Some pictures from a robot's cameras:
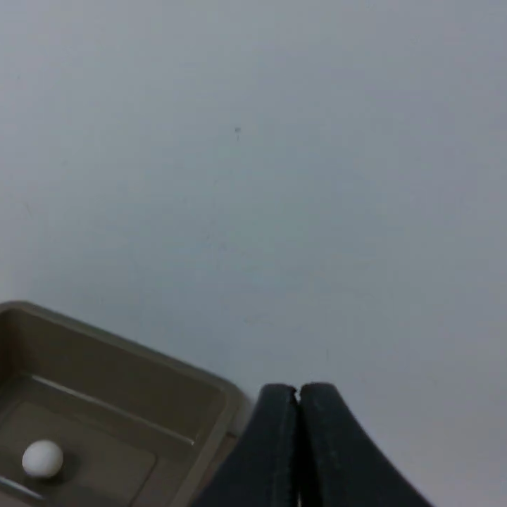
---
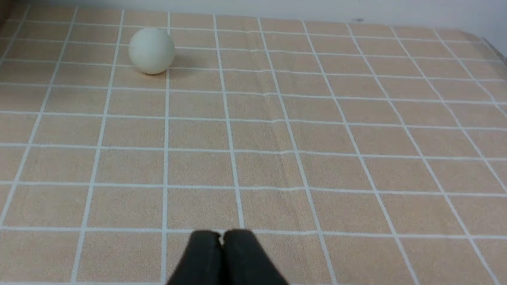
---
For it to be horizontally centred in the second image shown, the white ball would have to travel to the right.
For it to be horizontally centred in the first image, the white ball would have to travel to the right.
